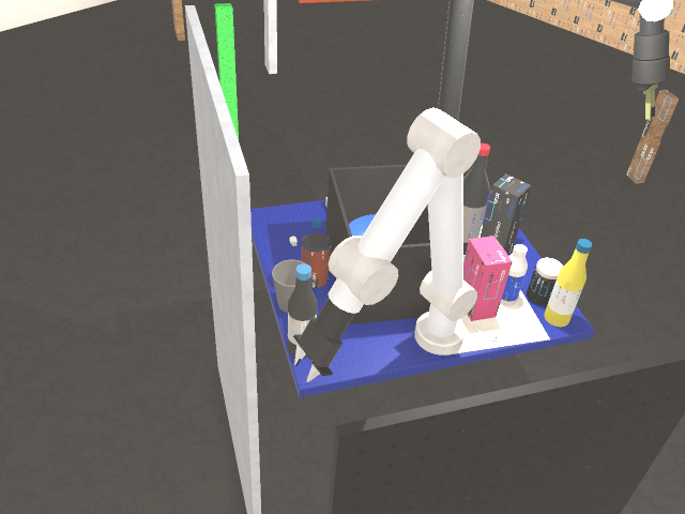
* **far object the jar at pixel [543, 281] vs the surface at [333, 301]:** The jar at pixel [543, 281].
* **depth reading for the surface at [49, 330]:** 8 feet.
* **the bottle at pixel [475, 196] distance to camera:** 5 feet.
